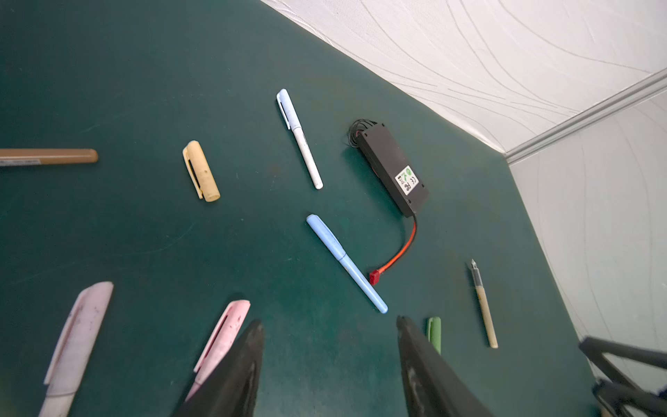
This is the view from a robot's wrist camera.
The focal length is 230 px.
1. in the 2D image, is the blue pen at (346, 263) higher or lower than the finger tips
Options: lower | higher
higher
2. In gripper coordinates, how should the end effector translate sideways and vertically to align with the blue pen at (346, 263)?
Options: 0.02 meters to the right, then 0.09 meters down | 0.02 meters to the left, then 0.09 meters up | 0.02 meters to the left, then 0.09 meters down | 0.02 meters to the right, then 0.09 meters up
0.02 meters to the right, then 0.09 meters down
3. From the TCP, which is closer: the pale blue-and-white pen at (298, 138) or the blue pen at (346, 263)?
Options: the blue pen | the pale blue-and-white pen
the blue pen
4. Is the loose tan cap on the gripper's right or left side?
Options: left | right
left
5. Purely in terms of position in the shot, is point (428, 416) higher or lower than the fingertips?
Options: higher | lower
lower
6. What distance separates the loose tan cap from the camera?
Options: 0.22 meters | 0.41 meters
0.22 meters
